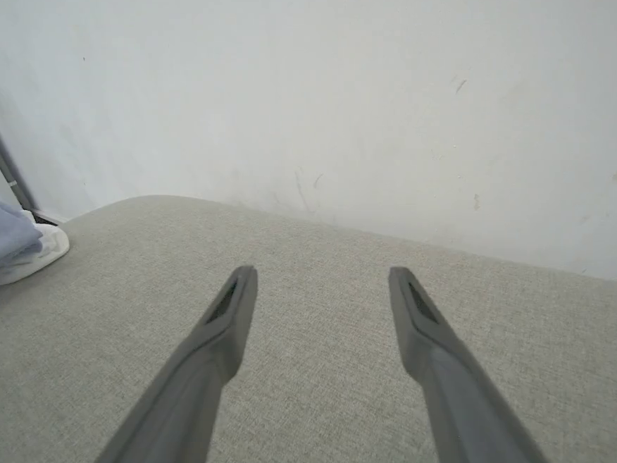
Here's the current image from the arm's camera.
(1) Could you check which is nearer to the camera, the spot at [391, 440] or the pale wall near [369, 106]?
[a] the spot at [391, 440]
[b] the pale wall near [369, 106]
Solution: [a]
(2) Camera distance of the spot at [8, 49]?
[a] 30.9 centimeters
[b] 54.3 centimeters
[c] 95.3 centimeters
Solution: [c]
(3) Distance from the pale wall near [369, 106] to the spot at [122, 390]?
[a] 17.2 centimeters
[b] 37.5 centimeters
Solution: [b]
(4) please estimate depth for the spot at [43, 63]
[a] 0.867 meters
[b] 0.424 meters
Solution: [a]
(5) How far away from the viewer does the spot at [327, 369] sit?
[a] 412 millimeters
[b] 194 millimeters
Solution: [b]
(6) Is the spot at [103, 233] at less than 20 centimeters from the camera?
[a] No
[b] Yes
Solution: [a]
